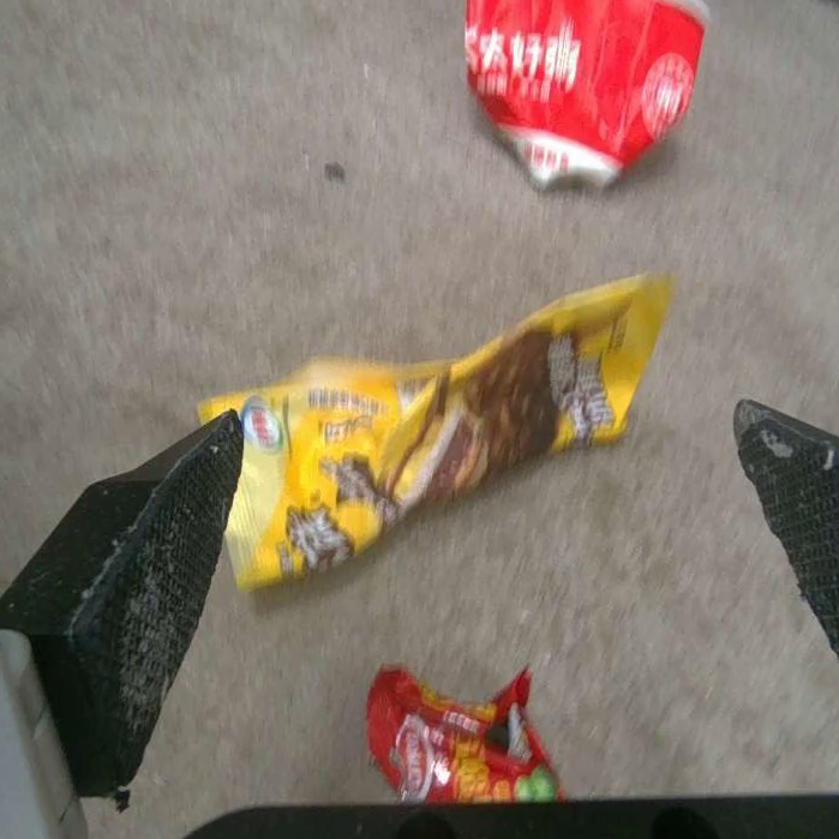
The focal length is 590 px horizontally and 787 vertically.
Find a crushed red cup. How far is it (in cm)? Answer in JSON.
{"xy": [580, 67], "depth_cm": 36.6}
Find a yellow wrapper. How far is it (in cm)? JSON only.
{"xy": [436, 427], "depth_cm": 23.7}
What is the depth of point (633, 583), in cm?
24.5
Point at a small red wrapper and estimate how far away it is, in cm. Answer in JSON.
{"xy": [454, 739], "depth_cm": 19.2}
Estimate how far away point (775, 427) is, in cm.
10.6
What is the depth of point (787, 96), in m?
0.51
